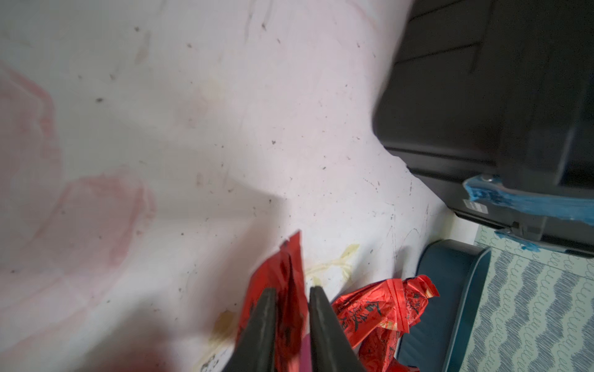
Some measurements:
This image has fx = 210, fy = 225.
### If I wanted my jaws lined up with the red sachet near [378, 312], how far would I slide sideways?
About 8.4 centimeters right, I think.

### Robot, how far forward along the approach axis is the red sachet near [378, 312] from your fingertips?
Still 6.6 centimeters.

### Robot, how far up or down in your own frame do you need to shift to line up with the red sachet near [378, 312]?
Offset is 11.1 centimeters down.

